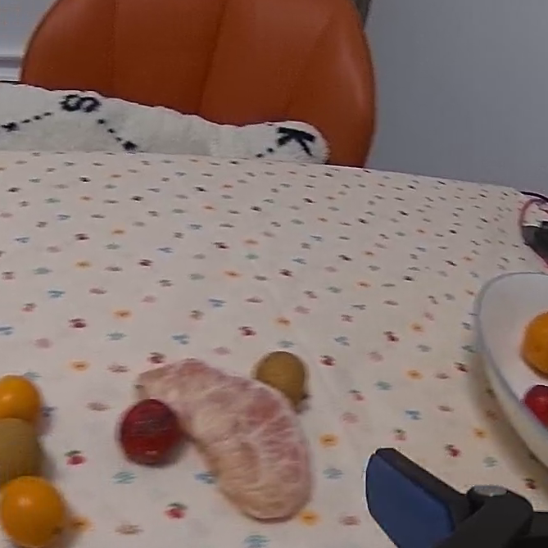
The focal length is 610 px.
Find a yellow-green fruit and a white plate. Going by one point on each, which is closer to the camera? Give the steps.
Yellow-green fruit: at (279, 371), depth: about 27.0 cm
White plate: at (511, 301), depth: about 33.8 cm
Comparison: 27.0 < 33.8
Closer to the camera: yellow-green fruit
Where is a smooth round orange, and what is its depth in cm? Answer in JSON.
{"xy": [29, 508], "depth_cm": 19.1}
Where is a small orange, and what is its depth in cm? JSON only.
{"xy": [11, 397], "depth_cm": 23.2}
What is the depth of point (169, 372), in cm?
26.5
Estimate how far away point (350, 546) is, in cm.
22.1
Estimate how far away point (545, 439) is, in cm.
23.6
